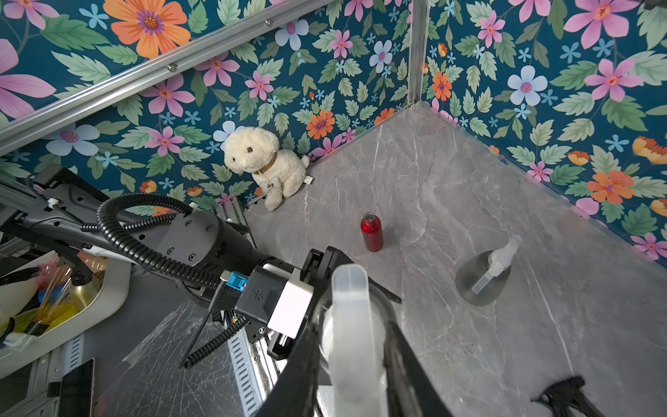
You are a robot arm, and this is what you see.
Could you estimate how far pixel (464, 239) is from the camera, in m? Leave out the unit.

0.571

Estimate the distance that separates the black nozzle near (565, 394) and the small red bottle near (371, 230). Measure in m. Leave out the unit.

0.412

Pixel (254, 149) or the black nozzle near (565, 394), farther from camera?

pixel (254, 149)

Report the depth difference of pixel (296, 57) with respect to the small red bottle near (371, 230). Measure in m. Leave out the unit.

0.081

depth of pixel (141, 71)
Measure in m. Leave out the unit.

0.439

